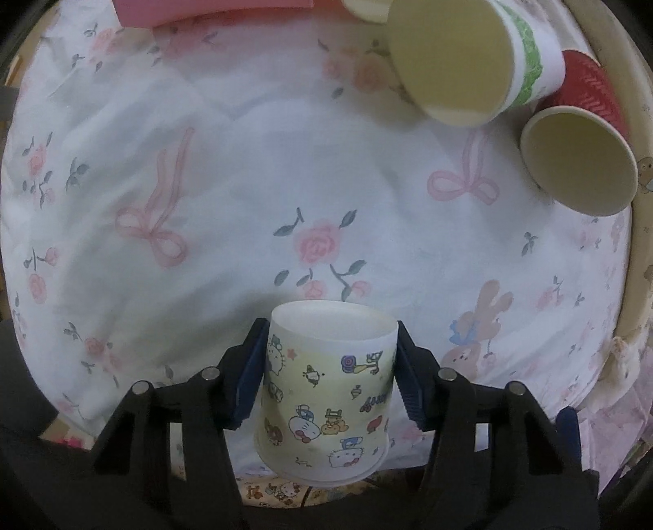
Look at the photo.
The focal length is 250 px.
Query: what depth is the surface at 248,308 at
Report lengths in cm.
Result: Approximately 11.9 cm.
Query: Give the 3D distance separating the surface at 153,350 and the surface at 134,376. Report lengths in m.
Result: 0.032 m or so.
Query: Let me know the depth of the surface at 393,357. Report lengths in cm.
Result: Maybe 8.9 cm.
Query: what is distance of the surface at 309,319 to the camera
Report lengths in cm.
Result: Depth: 9.4 cm.
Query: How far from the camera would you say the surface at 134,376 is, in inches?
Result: The surface at 134,376 sits about 4.4 in away.
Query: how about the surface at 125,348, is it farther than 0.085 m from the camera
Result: yes
